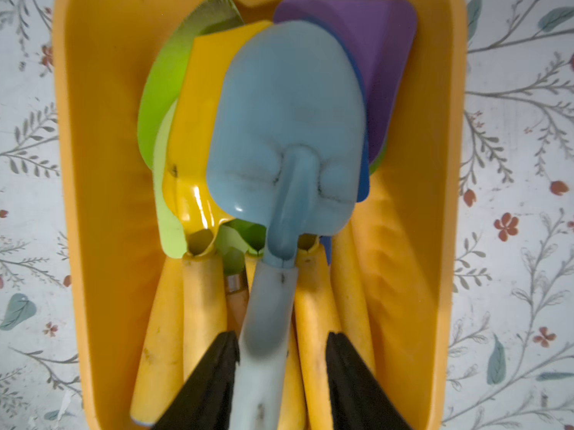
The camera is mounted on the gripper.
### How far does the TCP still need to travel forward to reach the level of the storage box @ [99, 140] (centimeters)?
5.9 cm

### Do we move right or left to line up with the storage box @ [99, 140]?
Left

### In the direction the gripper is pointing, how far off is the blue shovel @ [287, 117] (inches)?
2.0 in

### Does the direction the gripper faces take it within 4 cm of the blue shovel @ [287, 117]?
No

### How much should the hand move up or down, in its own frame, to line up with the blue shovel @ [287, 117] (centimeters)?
6.8 cm up

